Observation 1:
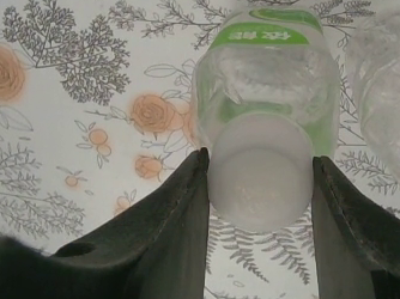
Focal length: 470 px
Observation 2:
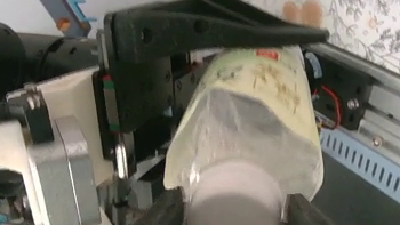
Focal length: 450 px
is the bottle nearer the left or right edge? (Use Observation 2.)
right
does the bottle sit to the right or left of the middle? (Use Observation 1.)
right
